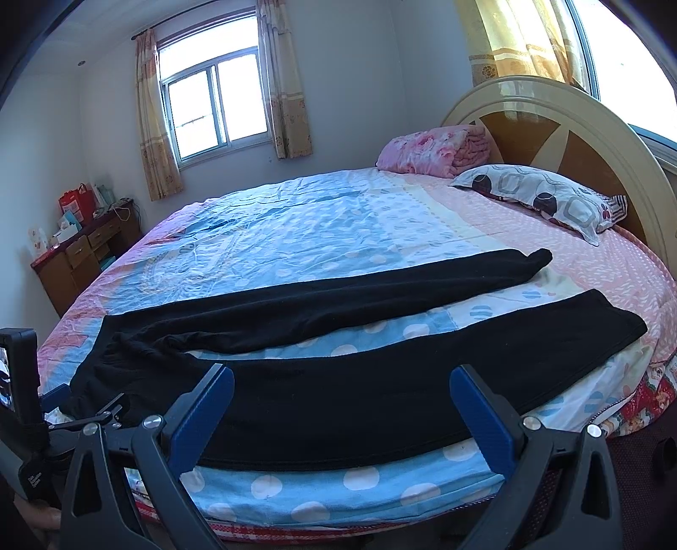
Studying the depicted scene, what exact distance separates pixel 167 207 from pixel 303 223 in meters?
2.221

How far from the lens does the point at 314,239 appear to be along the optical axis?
0.597 m

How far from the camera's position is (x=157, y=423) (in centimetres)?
6.2

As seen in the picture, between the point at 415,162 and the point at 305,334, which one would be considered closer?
the point at 305,334

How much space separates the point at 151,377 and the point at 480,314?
45.5 cm

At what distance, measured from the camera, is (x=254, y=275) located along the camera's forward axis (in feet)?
1.636

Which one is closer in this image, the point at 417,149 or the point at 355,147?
the point at 417,149

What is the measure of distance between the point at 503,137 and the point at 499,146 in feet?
0.208

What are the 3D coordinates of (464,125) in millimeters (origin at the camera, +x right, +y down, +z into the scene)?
(624, -837, 1009)

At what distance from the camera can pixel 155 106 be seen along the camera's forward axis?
1.453 metres

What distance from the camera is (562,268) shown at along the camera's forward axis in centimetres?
33.4

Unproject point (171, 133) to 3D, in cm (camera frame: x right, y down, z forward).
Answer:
(-161.1, -149.3, 173.5)

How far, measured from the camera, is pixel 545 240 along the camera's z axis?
1.442ft

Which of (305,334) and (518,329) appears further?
(305,334)

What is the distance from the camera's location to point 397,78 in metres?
1.784

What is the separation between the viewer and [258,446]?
211 mm

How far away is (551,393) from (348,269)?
375 mm

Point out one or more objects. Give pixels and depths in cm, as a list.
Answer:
- pants (339, 389): 25.4 cm
- pillow (546, 199): 53.2 cm
- bed (296, 224): 69.5 cm
